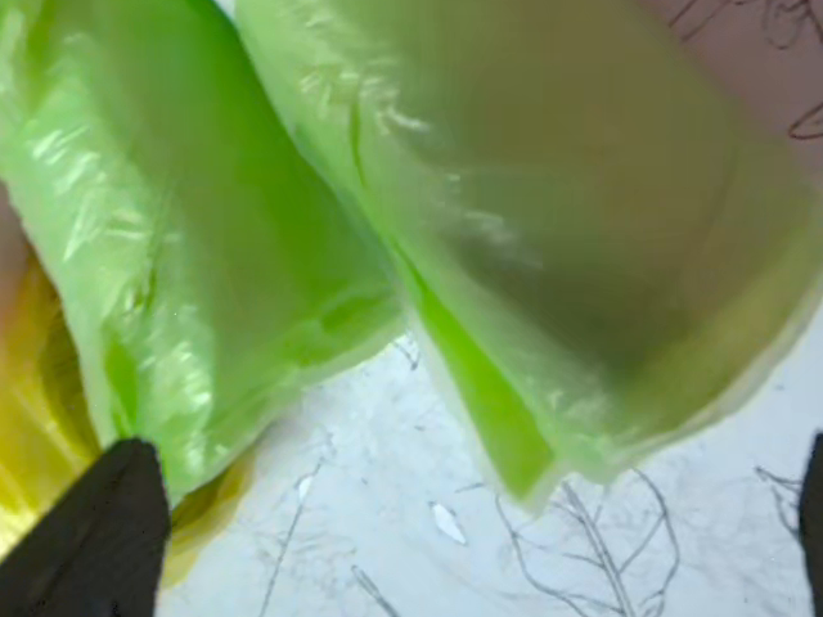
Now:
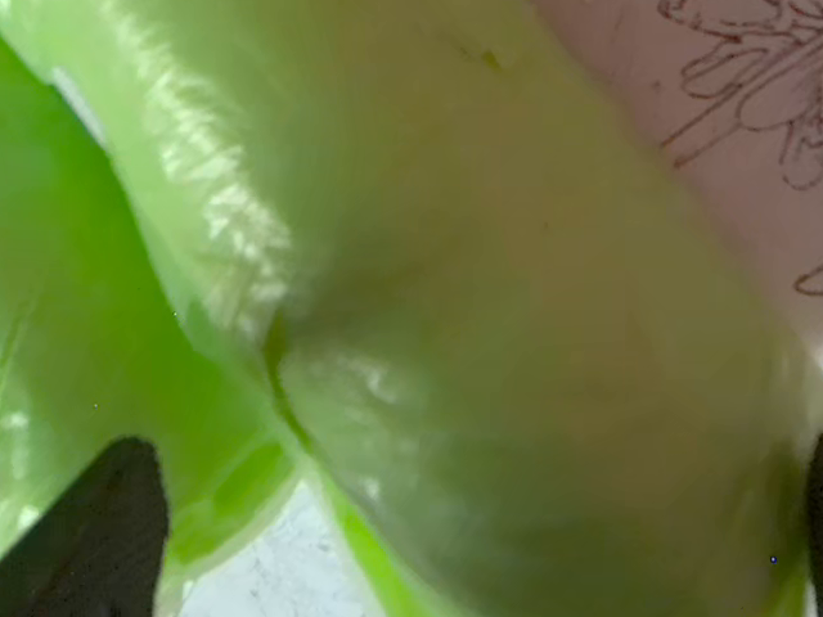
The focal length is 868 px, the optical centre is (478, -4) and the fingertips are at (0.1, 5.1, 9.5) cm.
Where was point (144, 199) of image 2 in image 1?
[260, 40]
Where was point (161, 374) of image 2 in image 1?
[279, 211]
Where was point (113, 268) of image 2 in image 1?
[242, 135]
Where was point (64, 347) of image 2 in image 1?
[207, 187]
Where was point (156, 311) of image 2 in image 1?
[273, 147]
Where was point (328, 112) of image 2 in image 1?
out of view
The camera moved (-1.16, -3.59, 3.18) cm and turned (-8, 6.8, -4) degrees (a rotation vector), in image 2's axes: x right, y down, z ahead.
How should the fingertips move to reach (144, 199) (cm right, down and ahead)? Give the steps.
Match in image 1: (260, 40)
Lens distortion: small
With the camera's turn undone = (260, 40) rotated by (8, -6.8, 4) degrees = (147, -102)
Parallax in y = -102 - 199 = -301 px
Pixels from centre = -102 - (-4) = -98 px
Depth = (focal length * move down - pixels from centre * move ahead) / parallax = (868 * (-3.59) - (-98) * 3.18) / (-301) = (-3116.12 - (-311.64)) / (-301) = -2804.48 / (-301) = 9.3 cm
Right of the camera ≈ -3.6 cm
Down from the camera ≈ 2.0 cm
From the fingertips = (right, down, depth) - fingertips = (-3.6, 2.0, 9.3) - (0.1, 5.1, 9.5) = (-3.7, -3.1, -0.2) cm
Would closing now pinch that exact spot? no
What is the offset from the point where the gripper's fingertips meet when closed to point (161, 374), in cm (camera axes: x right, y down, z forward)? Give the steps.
Match in image 1: (279, 211)
Lens distortion: small
With the camera's turn undone = (279, 211) rotated by (8, -6.8, 4) degrees = (162, 73)
Parallax in y = 73 - 374 = -301 px
Pixels from centre = 73 - (-4) = 77 px
Depth = (focal length * move down - pixels from centre * move ahead) / parallax = (868 * (-3.59) - 77 * 3.18) / (-301) = (-3116.12 - 244.86) / (-301) = -3360.98 / (-301) = 11.2 cm
Right of the camera ≈ -4.1 cm
Down from the camera ≈ 4.6 cm
From the fingertips = (right, down, depth) - fingertips = (-4.1, 4.6, 11.2) - (0.1, 5.1, 9.5) = (-4.2, -0.5, 1.7) cm
Would closing now pinch that exact spot? no
